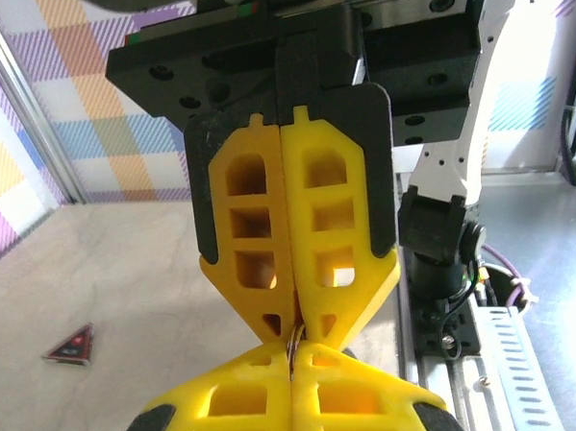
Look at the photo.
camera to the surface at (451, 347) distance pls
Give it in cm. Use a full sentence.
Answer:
The surface at (451, 347) lies at roughly 40.3cm from the camera.
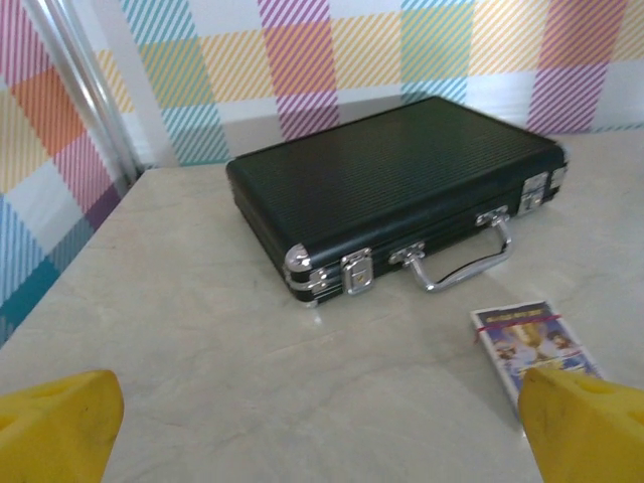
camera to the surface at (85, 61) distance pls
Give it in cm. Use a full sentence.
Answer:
The surface at (85, 61) lies at roughly 53.4cm from the camera.
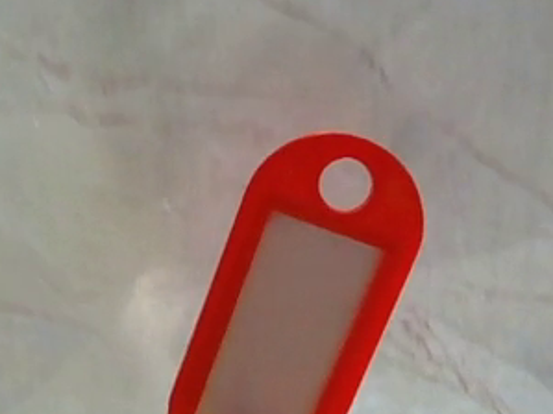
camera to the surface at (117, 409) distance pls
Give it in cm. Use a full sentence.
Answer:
The surface at (117, 409) lies at roughly 12.1cm from the camera.
